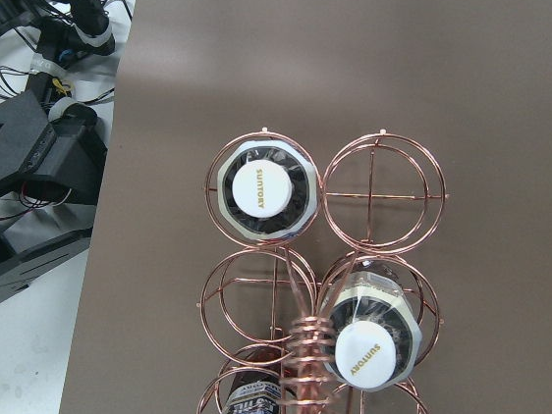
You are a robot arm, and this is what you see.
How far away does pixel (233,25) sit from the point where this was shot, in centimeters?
46.3 centimeters
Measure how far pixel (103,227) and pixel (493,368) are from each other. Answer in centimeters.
41.0 centimeters
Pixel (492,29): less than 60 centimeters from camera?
Yes
